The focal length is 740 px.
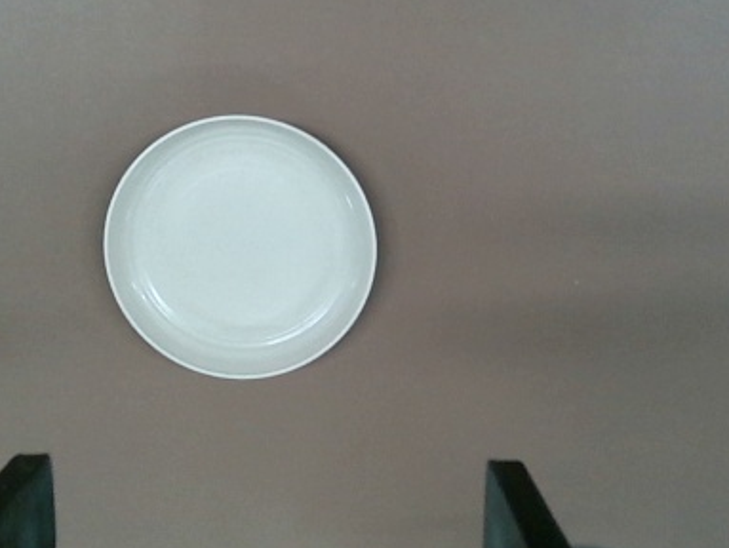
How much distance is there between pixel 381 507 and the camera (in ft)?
2.04

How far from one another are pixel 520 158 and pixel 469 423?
214 millimetres

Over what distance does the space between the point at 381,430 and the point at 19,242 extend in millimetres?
319

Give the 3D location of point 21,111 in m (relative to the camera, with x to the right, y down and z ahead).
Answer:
(-0.253, -0.120, 0.522)

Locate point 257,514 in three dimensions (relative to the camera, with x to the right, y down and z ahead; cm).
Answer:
(-8.9, 19.7, 62.2)

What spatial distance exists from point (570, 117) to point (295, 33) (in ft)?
0.69

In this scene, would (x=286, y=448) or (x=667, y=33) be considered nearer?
(x=667, y=33)

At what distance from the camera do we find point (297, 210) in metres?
0.55

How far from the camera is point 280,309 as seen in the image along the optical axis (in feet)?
1.86

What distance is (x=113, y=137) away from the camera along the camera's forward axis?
1.740 feet

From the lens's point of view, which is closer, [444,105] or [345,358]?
[444,105]

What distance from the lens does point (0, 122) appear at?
0.52 meters

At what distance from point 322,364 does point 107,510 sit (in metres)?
0.22

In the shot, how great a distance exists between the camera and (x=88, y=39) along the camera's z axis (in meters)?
0.51

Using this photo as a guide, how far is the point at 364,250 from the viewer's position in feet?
1.78

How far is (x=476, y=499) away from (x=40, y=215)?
414mm

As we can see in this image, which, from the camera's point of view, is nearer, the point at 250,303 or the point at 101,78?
the point at 101,78

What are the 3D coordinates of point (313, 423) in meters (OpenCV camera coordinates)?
(-0.042, 0.118, 0.600)

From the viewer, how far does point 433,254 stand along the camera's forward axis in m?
0.56

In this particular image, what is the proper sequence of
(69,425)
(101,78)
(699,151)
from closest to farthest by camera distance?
(101,78), (699,151), (69,425)

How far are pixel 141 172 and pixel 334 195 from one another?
0.459ft

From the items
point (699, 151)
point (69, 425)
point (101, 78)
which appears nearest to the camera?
point (101, 78)

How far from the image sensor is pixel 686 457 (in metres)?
0.62
